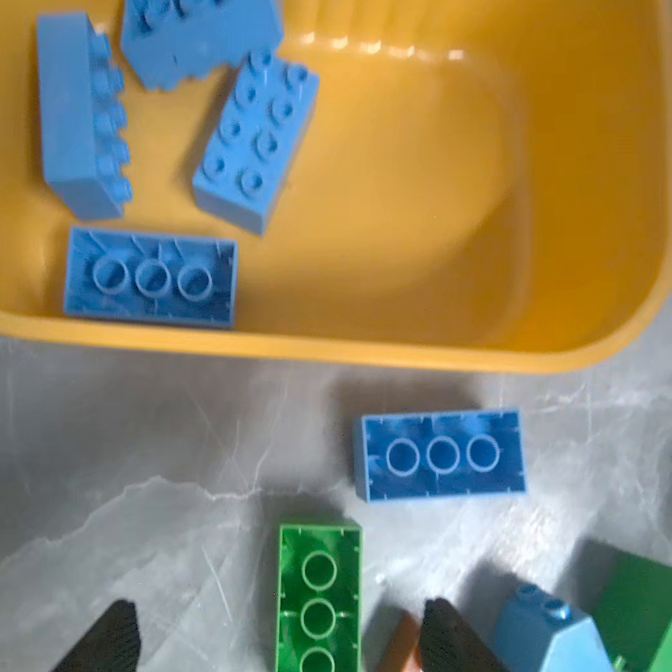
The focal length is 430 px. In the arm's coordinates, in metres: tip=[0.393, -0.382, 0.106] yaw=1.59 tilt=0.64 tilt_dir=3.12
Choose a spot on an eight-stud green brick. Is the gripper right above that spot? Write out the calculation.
Eight-stud green brick: at (319, 550)
Spot straight below the gripper: (274, 552)
Offset right in the image: about 0.017 m
Offset up in the image: about 0.002 m
Image right, in the arm's axes = (cos(yaw), sin(yaw)) = (cos(1.59), sin(1.59)) = (-0.019, 1.000)
Image up, in the arm's axes = (-sin(yaw), cos(yaw)) = (-1.000, -0.019)
Move = offset right * image right + offset up * image up = 0.017 * (-0.019, 1.000) + 0.002 * (-1.000, -0.019) = (-0.002, 0.017) m
Goal = tip + move = (0.393, -0.382) + (-0.002, 0.017) = (0.391, -0.365) m
Distance to move = sqrt((-0.002)^2 + 0.017^2) = 0.017 m
Lined up (within 0.02 m)? 0.017 < 0.02, so yes
